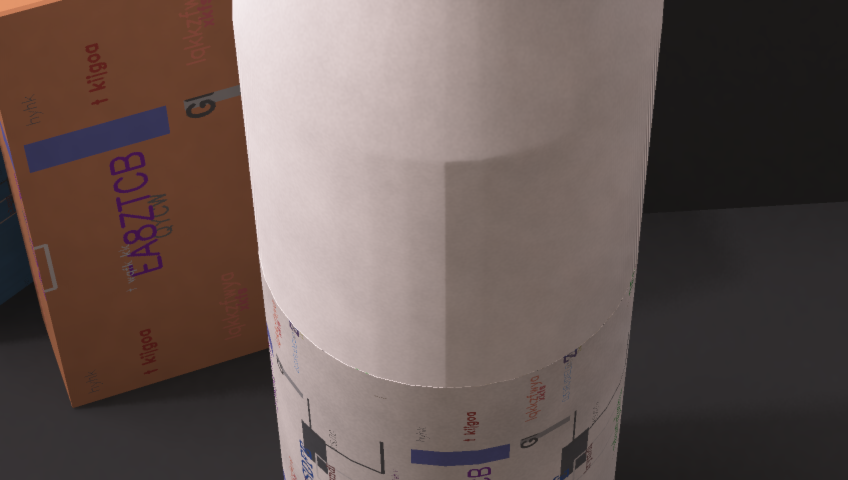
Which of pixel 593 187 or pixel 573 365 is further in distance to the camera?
pixel 573 365

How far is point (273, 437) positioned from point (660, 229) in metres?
0.143

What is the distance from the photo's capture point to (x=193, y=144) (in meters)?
0.603

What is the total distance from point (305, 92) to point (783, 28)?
25.6 centimetres

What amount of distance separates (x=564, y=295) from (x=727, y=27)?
7.81 inches

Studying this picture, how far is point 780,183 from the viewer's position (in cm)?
71.1

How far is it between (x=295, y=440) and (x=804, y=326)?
208mm

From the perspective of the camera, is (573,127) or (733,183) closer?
(573,127)

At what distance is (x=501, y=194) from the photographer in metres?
0.440

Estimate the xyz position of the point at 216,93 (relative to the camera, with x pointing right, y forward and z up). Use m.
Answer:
(-0.055, 0.591, 0.039)

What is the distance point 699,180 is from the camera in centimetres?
70.7

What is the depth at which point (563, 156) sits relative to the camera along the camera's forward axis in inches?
17.28

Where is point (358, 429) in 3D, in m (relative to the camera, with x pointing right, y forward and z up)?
(-0.015, 0.514, -0.043)

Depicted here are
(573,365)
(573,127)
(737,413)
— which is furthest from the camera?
(737,413)

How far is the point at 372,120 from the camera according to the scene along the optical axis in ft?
1.409

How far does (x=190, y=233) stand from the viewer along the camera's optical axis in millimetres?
631

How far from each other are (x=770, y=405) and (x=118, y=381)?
19.6 centimetres

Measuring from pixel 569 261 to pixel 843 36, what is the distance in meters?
0.221

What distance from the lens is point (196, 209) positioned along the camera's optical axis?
0.624 metres

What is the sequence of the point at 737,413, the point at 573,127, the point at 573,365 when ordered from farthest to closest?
the point at 737,413
the point at 573,365
the point at 573,127

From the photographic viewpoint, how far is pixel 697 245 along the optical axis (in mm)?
710

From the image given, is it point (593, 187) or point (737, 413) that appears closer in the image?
point (593, 187)

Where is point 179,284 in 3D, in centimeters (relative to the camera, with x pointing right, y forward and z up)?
(-7.1, 64.7, -1.3)
